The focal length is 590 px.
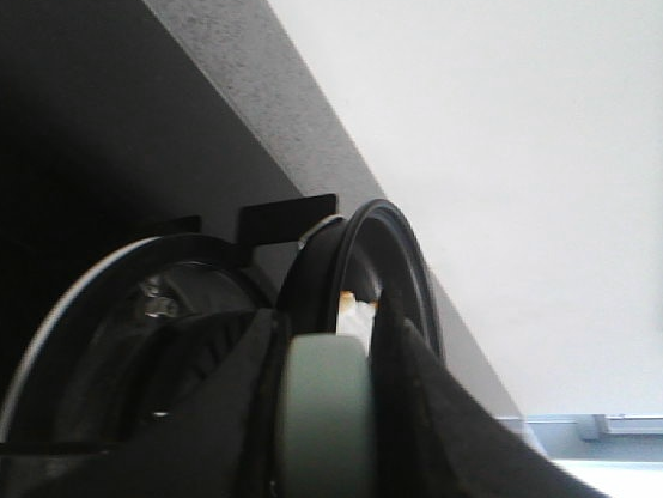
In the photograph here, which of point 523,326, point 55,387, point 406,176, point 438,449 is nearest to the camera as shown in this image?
point 438,449

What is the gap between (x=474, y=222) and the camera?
57.4 cm

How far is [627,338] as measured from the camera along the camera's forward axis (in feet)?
2.587

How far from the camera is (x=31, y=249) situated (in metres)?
0.199

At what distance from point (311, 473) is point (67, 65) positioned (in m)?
0.191

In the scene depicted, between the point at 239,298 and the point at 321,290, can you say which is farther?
the point at 239,298

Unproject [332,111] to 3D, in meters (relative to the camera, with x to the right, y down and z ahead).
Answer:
(0.000, -0.107, 0.454)

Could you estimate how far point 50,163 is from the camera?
0.210 meters

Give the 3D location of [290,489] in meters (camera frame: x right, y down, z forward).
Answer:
(-0.007, 0.038, 0.095)

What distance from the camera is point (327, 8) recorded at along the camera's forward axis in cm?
37.1

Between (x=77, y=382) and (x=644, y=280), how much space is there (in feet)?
2.046

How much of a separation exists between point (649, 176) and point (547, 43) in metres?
0.182

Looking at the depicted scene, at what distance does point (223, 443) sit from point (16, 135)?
6.63 inches

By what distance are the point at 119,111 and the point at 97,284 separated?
8.0 centimetres

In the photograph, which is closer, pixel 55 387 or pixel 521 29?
pixel 55 387

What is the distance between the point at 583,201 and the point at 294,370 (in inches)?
19.08

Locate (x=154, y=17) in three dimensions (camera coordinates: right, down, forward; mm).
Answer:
(-82, -108, 271)

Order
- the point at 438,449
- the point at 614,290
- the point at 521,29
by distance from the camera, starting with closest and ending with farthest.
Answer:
the point at 438,449, the point at 521,29, the point at 614,290

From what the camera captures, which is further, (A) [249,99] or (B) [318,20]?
(B) [318,20]

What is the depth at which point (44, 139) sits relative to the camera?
20.9 centimetres

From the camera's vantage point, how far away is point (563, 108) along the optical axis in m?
0.426

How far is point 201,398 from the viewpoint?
0.284 ft

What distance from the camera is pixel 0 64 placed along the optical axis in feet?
0.646
